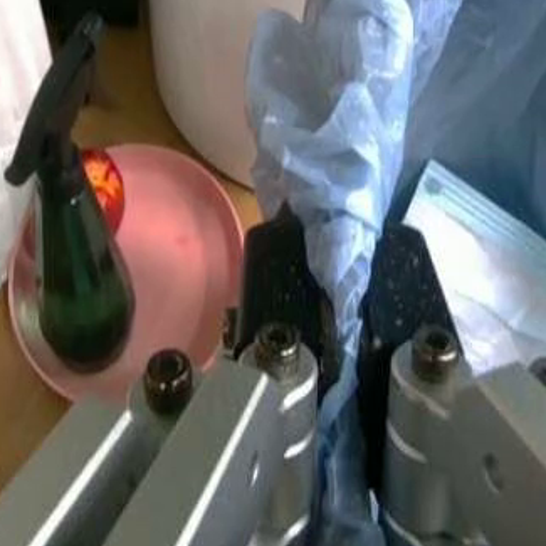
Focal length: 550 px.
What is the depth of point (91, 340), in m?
0.44
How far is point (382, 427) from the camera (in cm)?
10.5
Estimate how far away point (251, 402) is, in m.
0.08
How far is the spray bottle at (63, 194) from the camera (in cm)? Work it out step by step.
Actual size ≈ 21.2 cm
Opposite edges: (50, 64), (83, 371)
Size in pixels = sqrt((83 - 50)^2 + (371 - 64)^2) = 309 px
Depth = focal length * actual size / size in pixels = 550 * 21.2 / 309 = 37.7 cm
